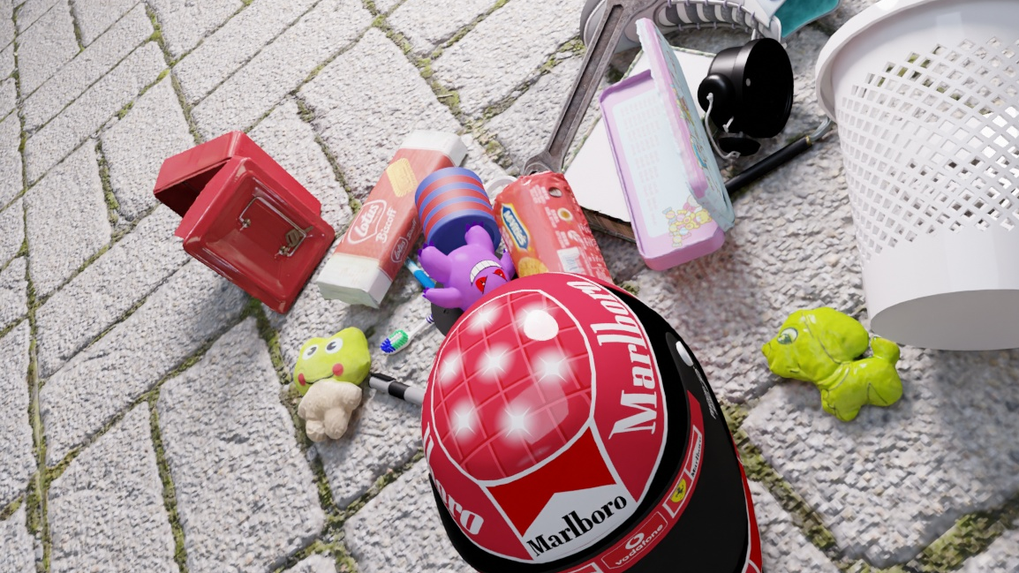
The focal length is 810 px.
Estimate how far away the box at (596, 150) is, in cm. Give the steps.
Opposite edges: (673, 47), (593, 229)
True size ≈ 19.5 cm
Size in pixels = sqrt((673 - 593)^2 + (229 - 47)^2) = 199 px
Depth = focal length * true size / size in pixels = 810 * 19.5 / 199 = 79.4 cm
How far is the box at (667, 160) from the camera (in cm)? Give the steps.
Opposite edges: (637, 20), (720, 247)
True size ≈ 20.9 cm
Size in pixels = sqrt((720 - 637)^2 + (247 - 20)^2) = 242 px
Depth = focal length * true size / size in pixels = 810 * 20.9 / 242 = 70.0 cm
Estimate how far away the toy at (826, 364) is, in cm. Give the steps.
Opposite edges: (785, 319), (897, 401)
True size ≈ 10.4 cm
Size in pixels = sqrt((897 - 785)^2 + (401 - 319)^2) = 139 px
Depth = focal length * true size / size in pixels = 810 * 10.4 / 139 = 60.6 cm
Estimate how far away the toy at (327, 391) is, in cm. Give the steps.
Opposite edges: (338, 331), (338, 439)
True size ≈ 10.8 cm
Size in pixels = 439 - 331 = 108 px
Depth = focal length * true size / size in pixels = 810 * 10.8 / 108 = 81.0 cm
